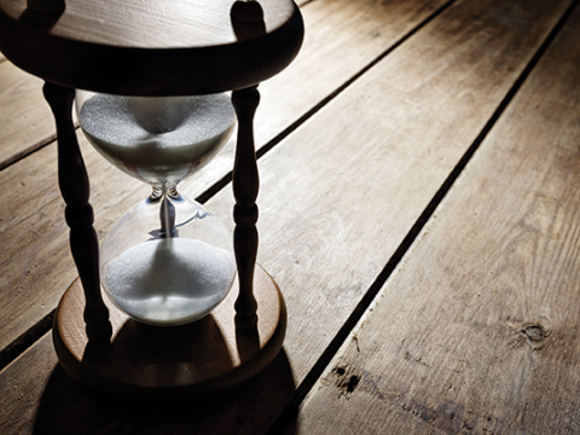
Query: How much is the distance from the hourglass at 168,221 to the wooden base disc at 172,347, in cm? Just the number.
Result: 5.8
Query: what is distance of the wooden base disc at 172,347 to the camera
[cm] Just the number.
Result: 43.4
